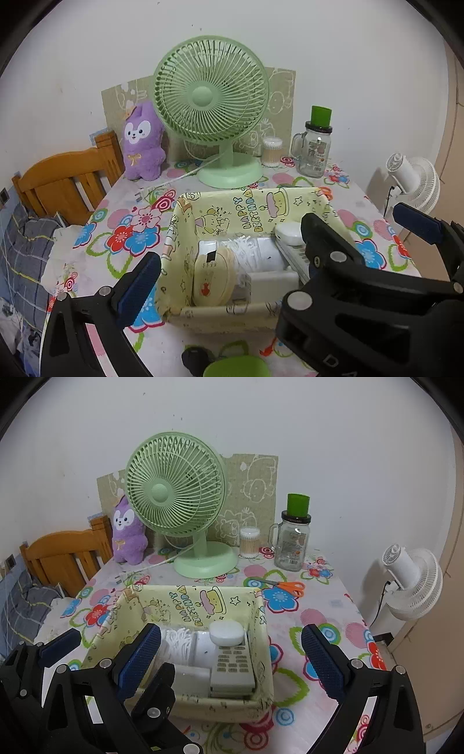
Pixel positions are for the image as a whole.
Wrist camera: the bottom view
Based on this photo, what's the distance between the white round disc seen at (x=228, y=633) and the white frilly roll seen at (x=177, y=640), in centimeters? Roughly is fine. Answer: Approx. 9 centimeters.
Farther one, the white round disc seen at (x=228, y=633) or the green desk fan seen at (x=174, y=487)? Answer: The green desk fan.
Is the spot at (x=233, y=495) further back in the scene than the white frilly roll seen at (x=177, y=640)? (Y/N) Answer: Y.
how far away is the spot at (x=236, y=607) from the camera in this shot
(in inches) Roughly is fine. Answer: Approx. 10 inches.
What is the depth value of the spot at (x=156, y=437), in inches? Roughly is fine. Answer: Approx. 9 inches.
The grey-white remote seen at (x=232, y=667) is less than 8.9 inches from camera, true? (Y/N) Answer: Y.
